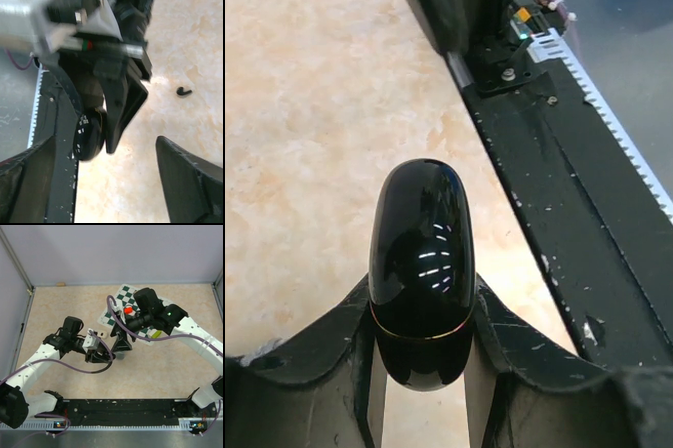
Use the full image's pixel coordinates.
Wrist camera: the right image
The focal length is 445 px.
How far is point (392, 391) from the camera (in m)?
0.321
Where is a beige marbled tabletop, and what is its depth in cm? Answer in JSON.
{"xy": [269, 113], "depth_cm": 46.0}
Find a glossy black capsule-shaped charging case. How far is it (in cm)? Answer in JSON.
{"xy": [423, 236], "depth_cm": 9.3}
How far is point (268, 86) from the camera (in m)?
0.479
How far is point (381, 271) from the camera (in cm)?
9.4
